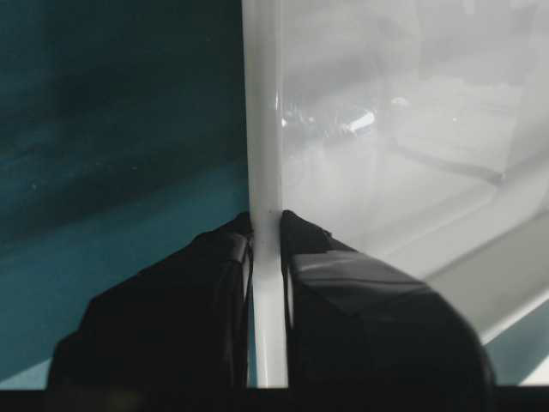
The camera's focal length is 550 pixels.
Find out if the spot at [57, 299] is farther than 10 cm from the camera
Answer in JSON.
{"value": true}
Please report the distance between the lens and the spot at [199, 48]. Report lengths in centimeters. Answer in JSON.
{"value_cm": 13.4}
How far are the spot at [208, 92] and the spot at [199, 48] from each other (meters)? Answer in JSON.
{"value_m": 0.012}
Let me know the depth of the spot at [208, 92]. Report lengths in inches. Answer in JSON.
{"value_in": 5.6}
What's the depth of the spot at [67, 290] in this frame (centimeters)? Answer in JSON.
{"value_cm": 14.4}
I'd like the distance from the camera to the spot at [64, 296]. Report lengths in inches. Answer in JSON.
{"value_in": 5.7}
